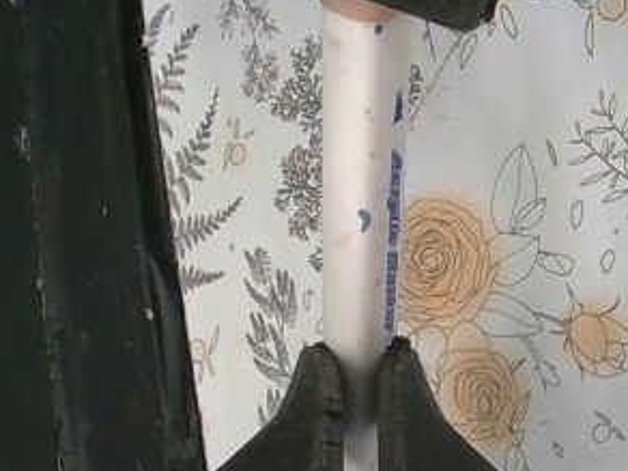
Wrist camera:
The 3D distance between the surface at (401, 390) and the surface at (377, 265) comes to 20 millimeters.
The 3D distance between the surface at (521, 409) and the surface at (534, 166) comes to 68 millimeters.
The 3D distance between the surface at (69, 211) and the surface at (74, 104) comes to 46 millimeters.
